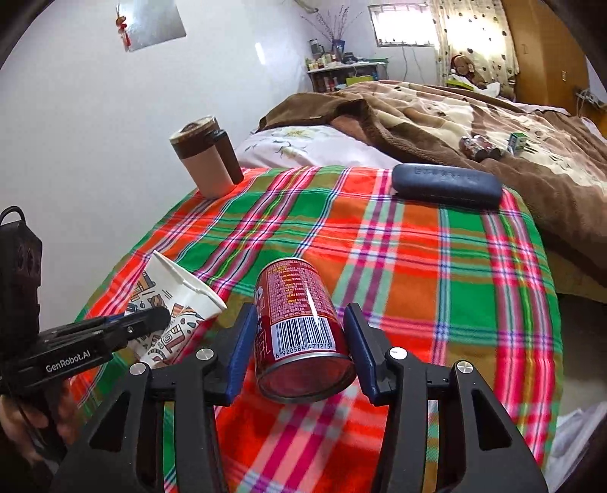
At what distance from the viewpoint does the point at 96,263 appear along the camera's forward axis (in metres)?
0.785

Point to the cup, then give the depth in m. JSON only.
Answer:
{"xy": [174, 299], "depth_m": 0.163}

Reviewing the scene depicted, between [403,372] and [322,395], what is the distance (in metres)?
0.055

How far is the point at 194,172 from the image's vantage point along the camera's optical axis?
0.350 m

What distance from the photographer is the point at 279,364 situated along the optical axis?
85 millimetres

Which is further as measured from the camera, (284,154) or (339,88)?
(339,88)

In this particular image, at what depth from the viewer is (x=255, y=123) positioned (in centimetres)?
144.9

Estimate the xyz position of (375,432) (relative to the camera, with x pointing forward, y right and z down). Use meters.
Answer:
(0.104, 0.047, 0.109)

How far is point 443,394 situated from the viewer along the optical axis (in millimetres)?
60

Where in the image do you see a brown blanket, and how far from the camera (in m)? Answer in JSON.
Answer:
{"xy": [474, 113], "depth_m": 0.623}

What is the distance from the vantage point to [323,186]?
0.310 m

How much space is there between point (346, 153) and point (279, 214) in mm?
348

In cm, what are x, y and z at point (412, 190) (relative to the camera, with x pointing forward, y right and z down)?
(24.2, 13.4, -7.2)

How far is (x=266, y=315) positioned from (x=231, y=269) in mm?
140

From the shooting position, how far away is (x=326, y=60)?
1717 millimetres

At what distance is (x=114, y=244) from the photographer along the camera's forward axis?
0.861 m

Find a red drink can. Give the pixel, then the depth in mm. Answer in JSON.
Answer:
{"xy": [299, 322], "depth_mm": 100}

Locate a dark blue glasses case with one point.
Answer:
[447, 182]

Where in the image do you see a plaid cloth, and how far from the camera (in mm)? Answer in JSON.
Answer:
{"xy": [436, 273], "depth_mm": 172}

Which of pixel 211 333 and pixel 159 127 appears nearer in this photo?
pixel 211 333

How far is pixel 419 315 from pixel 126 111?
127.0 centimetres

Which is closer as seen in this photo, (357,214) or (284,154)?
(357,214)
